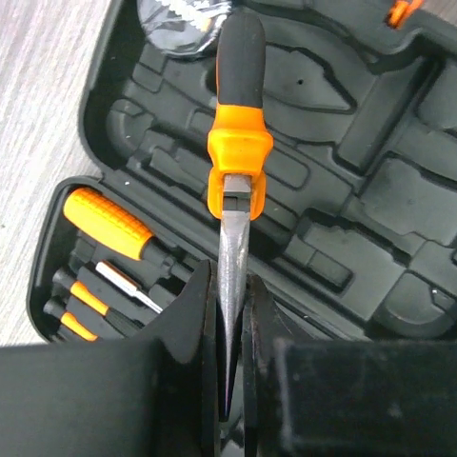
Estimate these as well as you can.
farther of the orange screwdriver handle at pixel [95, 214] and the large screwdriver at pixel [241, 140]: orange screwdriver handle
